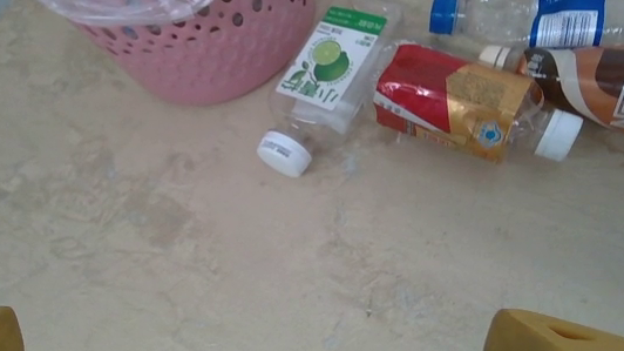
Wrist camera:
- To slide the brown bottle @ [582, 78] toward the red bottle @ [450, 102], which way do I push it, right or left, from the camera's view?
= left
- If the brown bottle @ [582, 78] and the red bottle @ [450, 102] are sorted by x with reverse=True, which ends up last, the red bottle @ [450, 102] or the brown bottle @ [582, 78]?
= the red bottle
- Which half of the picture (left or right) would you mask so that the part of the bin @ [218, 39] stays visible?
= right
